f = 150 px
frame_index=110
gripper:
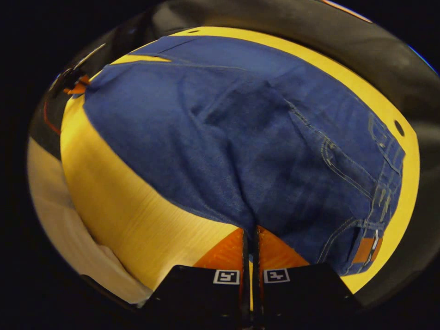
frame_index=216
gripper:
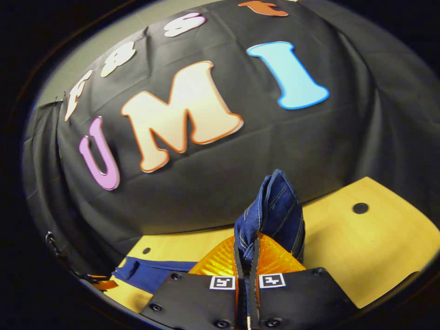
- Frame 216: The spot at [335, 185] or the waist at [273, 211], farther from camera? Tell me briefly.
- Farther: the spot at [335, 185]
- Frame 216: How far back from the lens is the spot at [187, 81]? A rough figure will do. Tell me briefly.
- The spot at [187, 81] sits about 411 mm away.
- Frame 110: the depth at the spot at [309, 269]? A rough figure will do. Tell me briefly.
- Close to 54 mm.
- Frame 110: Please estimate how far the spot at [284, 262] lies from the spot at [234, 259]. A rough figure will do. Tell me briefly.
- Around 35 mm.
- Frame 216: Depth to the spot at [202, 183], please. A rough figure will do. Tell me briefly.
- The camera is 479 mm from the spot at [202, 183].
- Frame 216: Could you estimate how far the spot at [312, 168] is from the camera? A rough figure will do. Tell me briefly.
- 415 mm or so.
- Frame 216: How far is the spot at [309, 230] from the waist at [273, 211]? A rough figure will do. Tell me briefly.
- I'd say 329 mm.
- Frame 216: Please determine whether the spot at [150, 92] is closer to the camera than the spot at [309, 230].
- No
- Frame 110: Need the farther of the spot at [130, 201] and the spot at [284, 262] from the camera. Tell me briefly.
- It would be the spot at [130, 201].
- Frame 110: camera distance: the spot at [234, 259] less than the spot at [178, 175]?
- Yes
